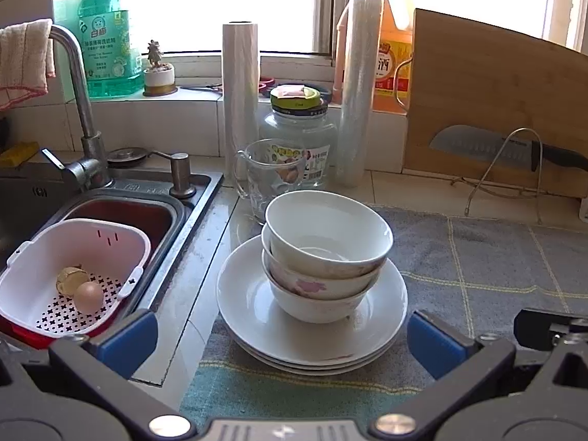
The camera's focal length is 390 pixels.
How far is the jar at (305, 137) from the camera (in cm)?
57.8
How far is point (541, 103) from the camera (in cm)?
50.0
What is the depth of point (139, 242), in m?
0.491
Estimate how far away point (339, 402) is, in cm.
30.1
